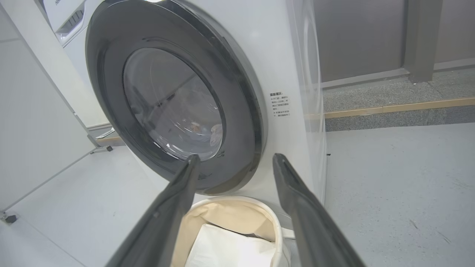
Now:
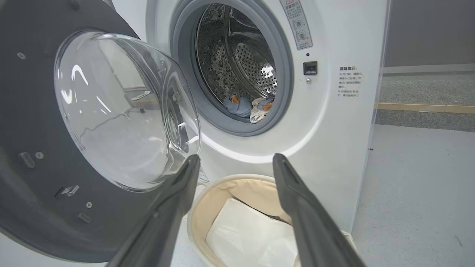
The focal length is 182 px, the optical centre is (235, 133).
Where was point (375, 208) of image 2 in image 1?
[339, 208]
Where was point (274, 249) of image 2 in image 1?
[251, 266]
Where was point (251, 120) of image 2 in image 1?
[211, 144]
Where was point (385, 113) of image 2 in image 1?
[335, 121]
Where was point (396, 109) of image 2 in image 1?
[344, 116]
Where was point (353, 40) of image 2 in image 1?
[275, 72]
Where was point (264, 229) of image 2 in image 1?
[241, 249]
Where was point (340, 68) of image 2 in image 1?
[270, 94]
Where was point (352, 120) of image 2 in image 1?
[290, 134]
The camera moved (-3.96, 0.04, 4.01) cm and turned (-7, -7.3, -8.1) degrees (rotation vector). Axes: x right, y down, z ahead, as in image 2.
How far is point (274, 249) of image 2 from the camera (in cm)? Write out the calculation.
In image 1: (251, 266)
Lens distortion: small
Corrected for the turn = (251, 266) rotated by (7, 7.3, 8.1) degrees = (256, 238)
Shift in x = 256 - 274 = -18 px
Pixels from centre = 256 - 235 = 21 px
Depth = (focal length * move right - pixels from centre * move ahead) / shift = (182 * (-3.96) - 21 * 4.01) / (-18) = (-720.72 - 84.21) / (-18) = -804.93 / (-18) = 44.7 cm
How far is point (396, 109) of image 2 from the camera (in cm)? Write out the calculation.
In image 1: (344, 116)
Lens distortion: too large to triangulate
Depth by eye: about 76.1 cm
